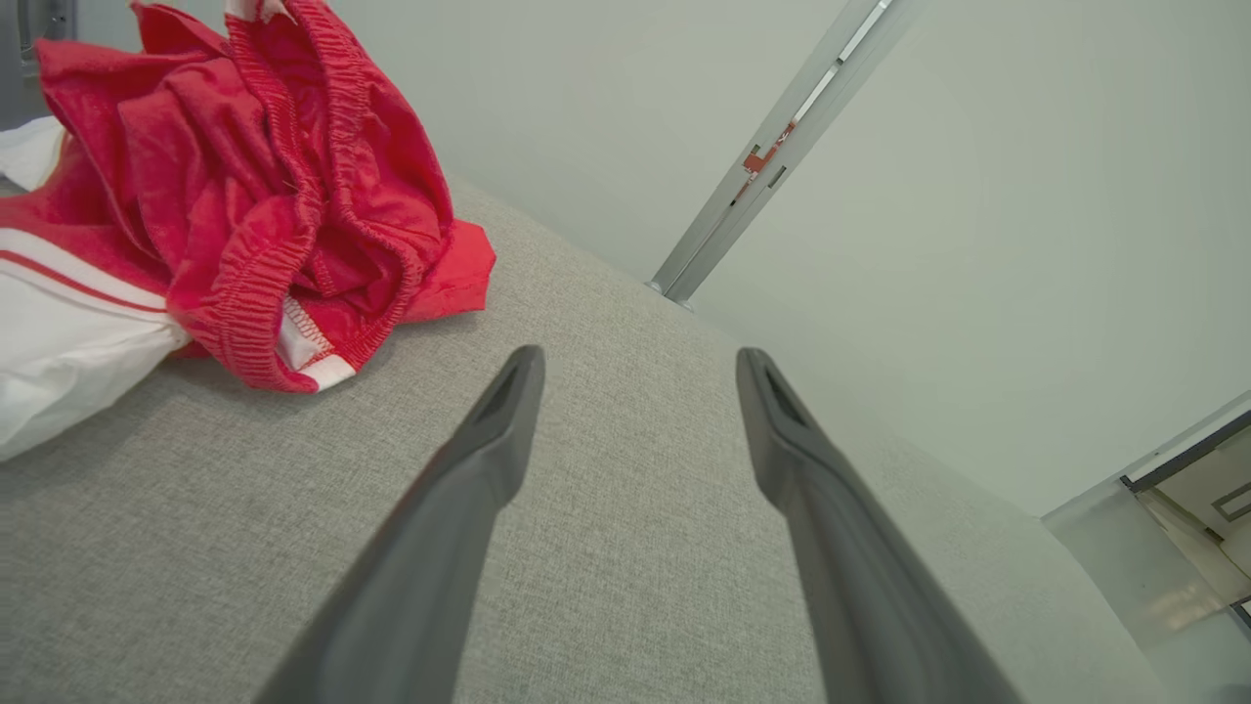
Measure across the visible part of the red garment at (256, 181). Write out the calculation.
Physical size ≈ 12.8 cm
Opposite edges: (172, 314), (350, 34)
Size in pixels = √((350 - 172)² + (314 - 34)²) = 332 px
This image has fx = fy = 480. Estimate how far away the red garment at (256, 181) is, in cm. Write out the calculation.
Depth = focal length × physical size / size in pixels = 480 × 12.8 / 332 = 18.5 cm
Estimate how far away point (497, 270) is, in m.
0.341
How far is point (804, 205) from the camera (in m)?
0.704
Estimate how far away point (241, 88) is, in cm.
17.6
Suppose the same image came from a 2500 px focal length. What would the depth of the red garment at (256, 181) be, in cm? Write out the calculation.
Depth = focal length × physical size / size in pixels = 2500 × 12.8 / 332 = 96.4 cm
